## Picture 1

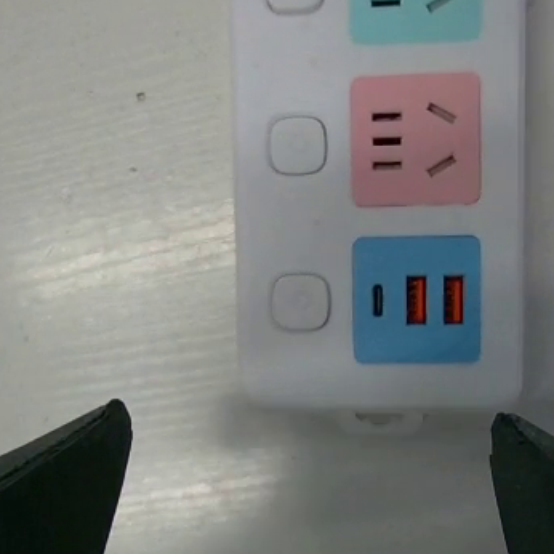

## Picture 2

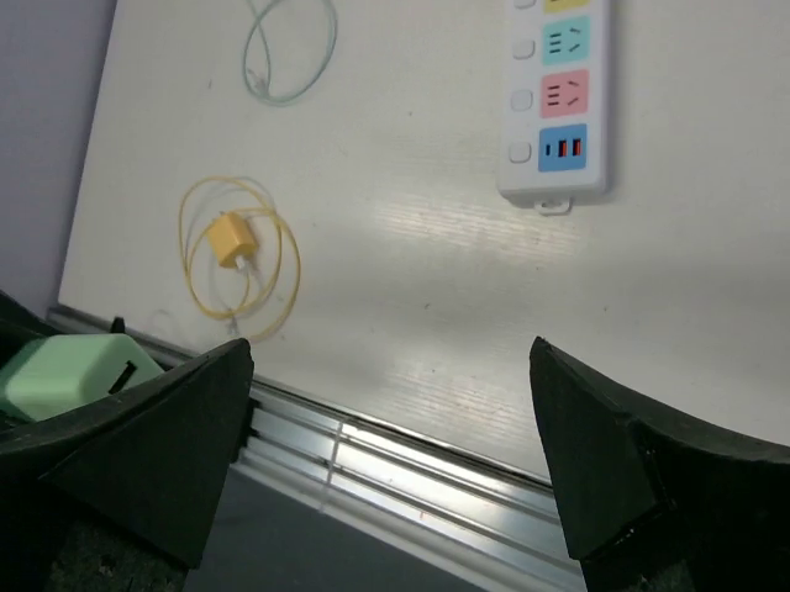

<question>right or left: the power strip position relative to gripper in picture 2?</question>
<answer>right</answer>
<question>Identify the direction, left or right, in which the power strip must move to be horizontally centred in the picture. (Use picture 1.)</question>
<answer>left</answer>
